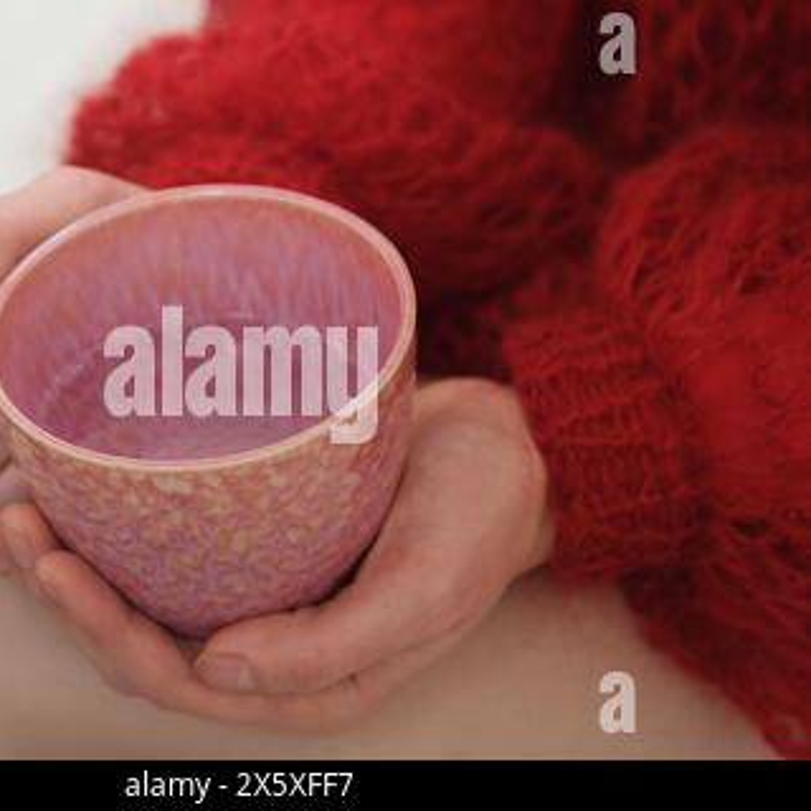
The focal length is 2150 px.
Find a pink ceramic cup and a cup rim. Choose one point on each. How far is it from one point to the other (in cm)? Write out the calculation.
Pink ceramic cup: at (183, 459), depth ≈ 46.2 cm
Cup rim: at (183, 198), depth ≈ 48.0 cm
Offset in the image plane ≈ 5.8 cm
Depth offset = 48.0 - 46.2 = 1.8 cm
Total distance = √(offset in the image plane² + depth offset²) = √(5.8² + 1.8²) = 6.1 cm
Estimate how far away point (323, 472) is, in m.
0.44
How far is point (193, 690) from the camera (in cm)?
49.7
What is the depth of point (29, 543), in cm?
48.0
